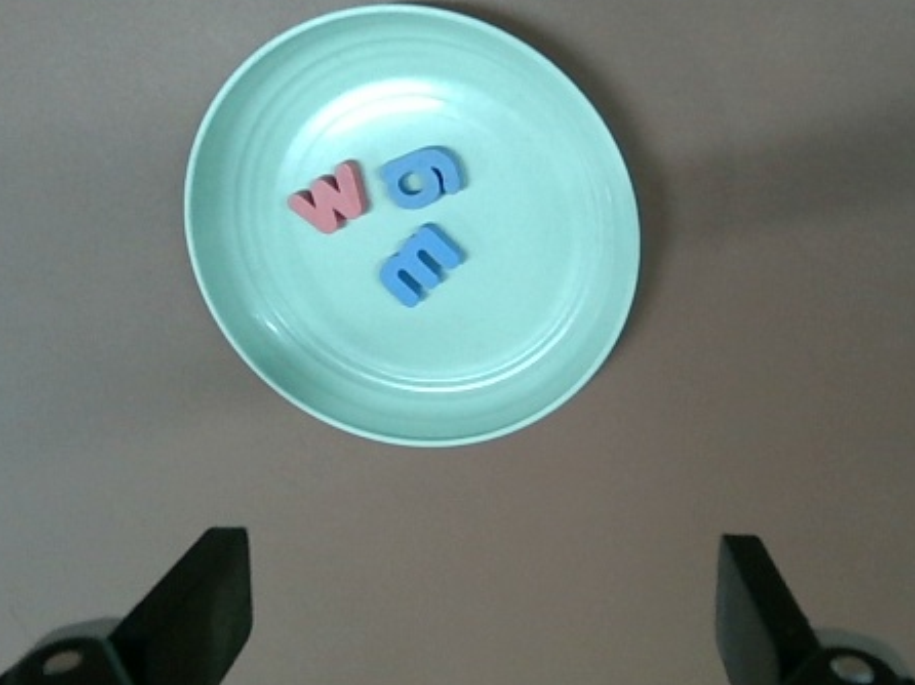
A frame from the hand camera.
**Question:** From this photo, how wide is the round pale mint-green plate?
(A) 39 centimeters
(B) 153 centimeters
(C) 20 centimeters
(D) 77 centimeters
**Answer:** C

